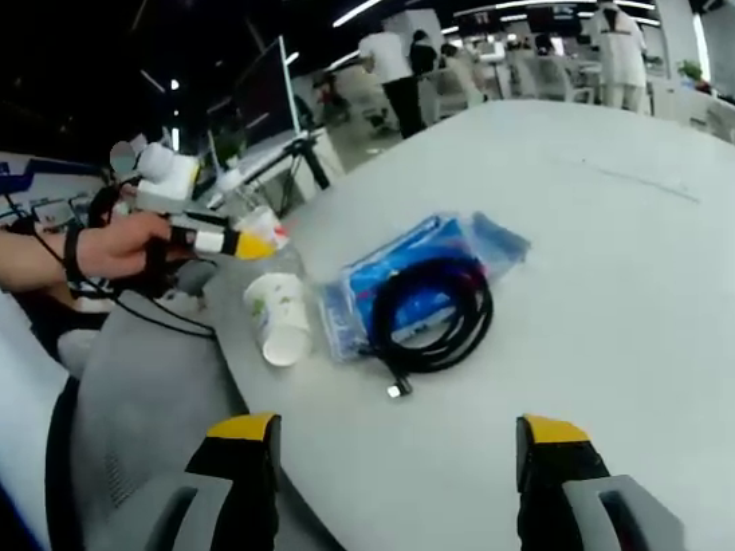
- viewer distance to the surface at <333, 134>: 430.0 centimetres.
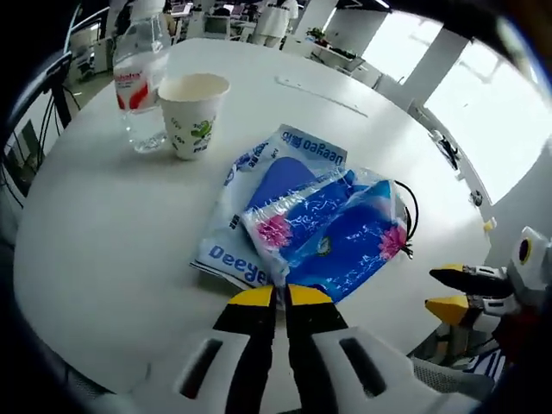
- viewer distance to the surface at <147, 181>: 15.3 centimetres.
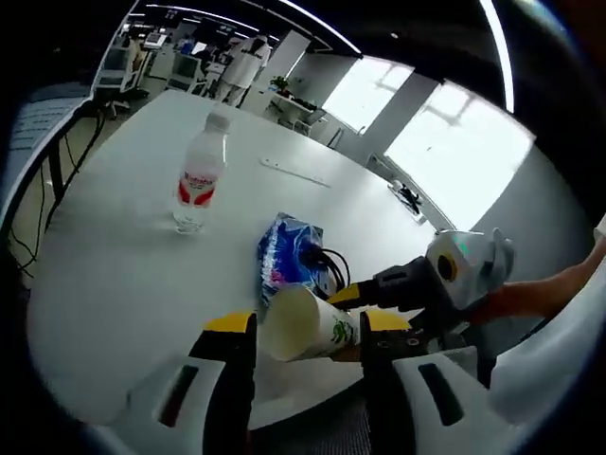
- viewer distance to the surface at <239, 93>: 218.9 centimetres.
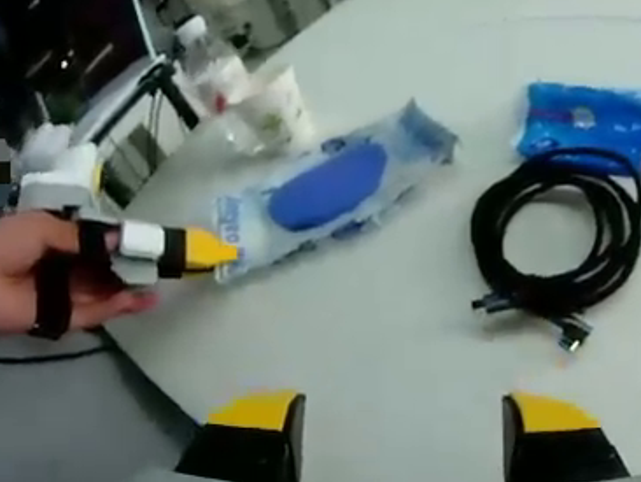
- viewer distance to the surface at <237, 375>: 24.1 centimetres.
